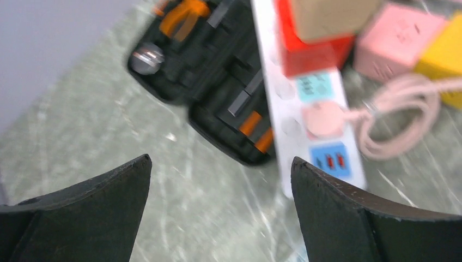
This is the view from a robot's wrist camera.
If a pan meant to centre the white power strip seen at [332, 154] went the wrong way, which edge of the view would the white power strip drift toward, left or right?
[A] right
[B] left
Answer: A
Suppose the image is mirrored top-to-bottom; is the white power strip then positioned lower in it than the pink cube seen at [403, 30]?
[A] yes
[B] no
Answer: B
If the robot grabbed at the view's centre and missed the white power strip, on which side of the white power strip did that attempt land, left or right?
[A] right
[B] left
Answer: B
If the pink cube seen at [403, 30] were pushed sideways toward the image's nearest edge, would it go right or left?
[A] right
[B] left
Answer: A
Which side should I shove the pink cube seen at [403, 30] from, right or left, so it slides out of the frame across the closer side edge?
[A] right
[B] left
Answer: B
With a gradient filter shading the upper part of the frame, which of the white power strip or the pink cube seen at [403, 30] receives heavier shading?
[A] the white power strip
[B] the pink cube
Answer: B
